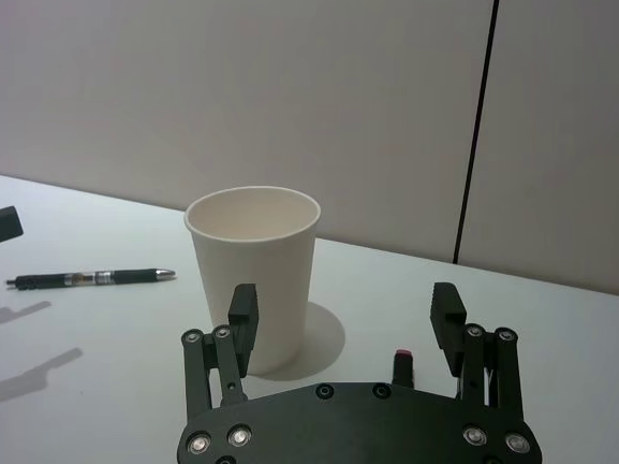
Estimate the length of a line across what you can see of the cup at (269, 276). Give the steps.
Real size ≈ 13.1 cm
Opposite edges: (245, 187), (291, 357)
Size in pixels = √((291 - 245)² + (357 - 187)²) = 176 px
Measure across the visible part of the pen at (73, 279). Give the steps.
Real size ≈ 15.1 cm
Opposite edges: (6, 283), (174, 274)
Size in pixels = √((174 - 6)² + (283 - 274)²) = 168 px
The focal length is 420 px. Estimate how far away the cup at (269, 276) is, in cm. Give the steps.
Distance from the camera = focal length · real size / size in pixels = 420 · 13.1 / 176 = 31.3 cm
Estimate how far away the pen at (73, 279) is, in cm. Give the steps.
Distance from the camera = focal length · real size / size in pixels = 420 · 15.1 / 168 = 37.8 cm
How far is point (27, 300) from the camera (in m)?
0.367
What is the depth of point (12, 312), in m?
0.353
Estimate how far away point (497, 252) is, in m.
0.423
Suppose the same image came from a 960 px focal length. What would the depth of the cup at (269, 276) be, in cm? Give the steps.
Distance from the camera = focal length · real size / size in pixels = 960 · 13.1 / 176 = 71.5 cm
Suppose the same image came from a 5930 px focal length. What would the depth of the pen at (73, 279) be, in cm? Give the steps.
Distance from the camera = focal length · real size / size in pixels = 5930 · 15.1 / 168 = 533.0 cm
